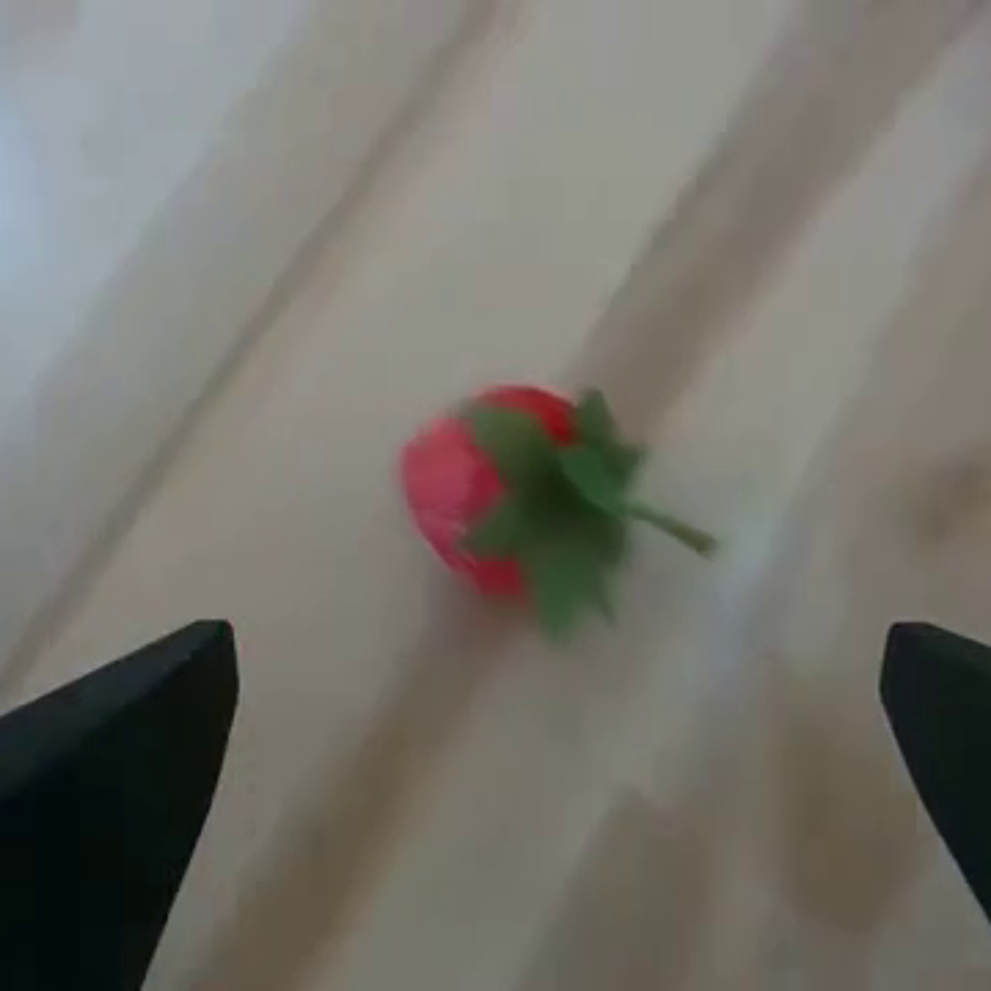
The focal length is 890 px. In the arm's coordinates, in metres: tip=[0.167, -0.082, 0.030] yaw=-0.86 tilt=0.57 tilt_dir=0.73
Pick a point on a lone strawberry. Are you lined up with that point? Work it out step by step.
Lone strawberry: at (518, 502)
Where the gripper would land: (549, 672)
Error right in the image ≈ -0.005 m
Error up in the image ≈ 0.024 m
Image right, in the arm's axes = (cos(yaw), sin(yaw)) = (cos(-0.86), sin(-0.86)) = (0.652, -0.758)
Image up, in the arm's axes = (-sin(yaw), cos(yaw)) = (0.758, 0.652)
Move = error right * image right + error up * image up = -0.005 * (0.652, -0.758) + 0.024 * (0.758, 0.652) = (0.015, 0.019) m
New position = tip + move = (0.167, -0.082) + (0.015, 0.019) = (0.182, -0.063) m
Length of the move = sqrt(0.015^2 + 0.019^2) = 0.024 m
Lined up (within 0.02 m)? 0.024 >= 0.02, so no
